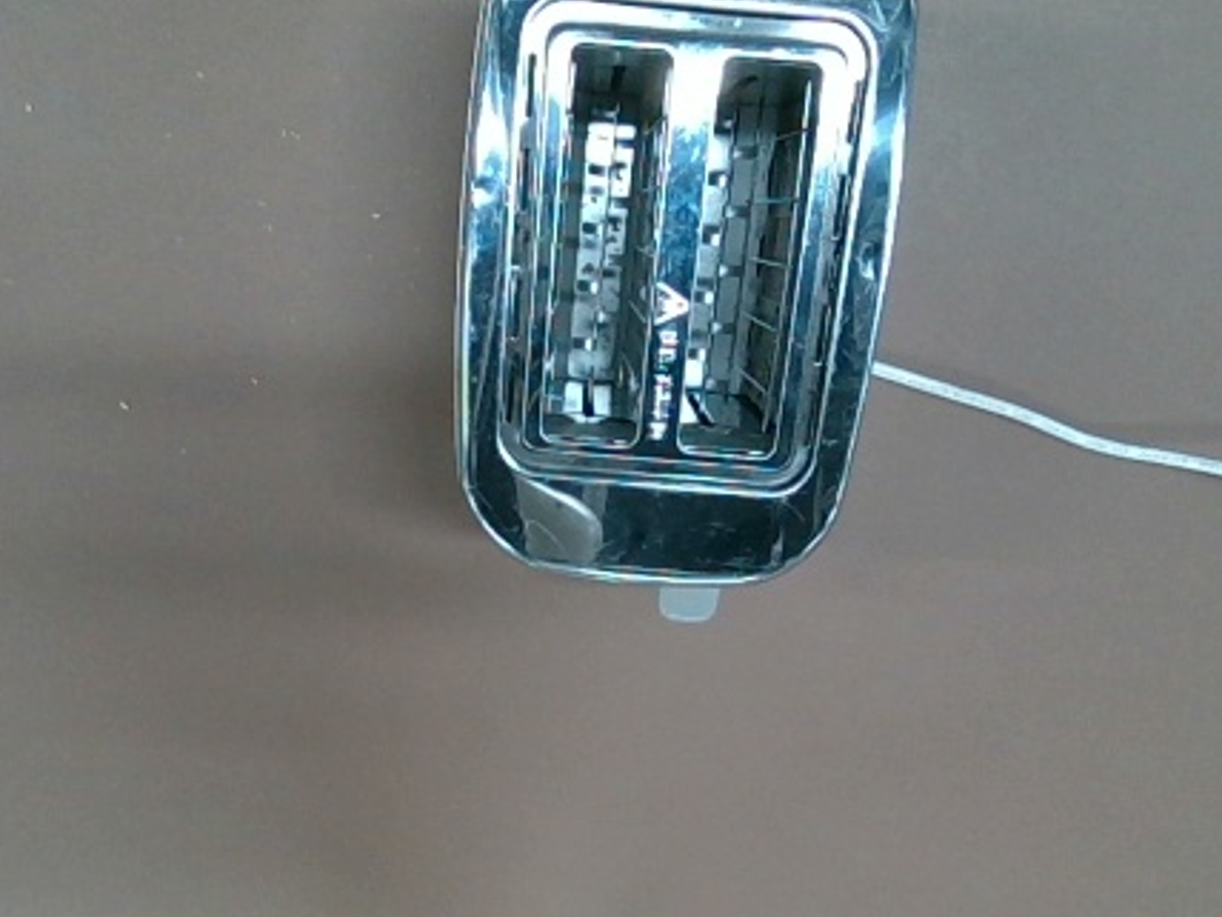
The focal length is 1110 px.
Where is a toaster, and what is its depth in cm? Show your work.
Position in the image: (686, 227)
Edge pixels: (464, 208), (888, 249)
Size in the image = sqrt((888 - 464)**2 + (249 - 208)**2) = 426 px
Real size ~ 15.1 cm
Depth = focal length * real size / size in the image = 1110 * 15.1 / 426 = 39.3 cm
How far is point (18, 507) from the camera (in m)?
0.616
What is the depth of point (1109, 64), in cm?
53.5
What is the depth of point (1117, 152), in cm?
54.6
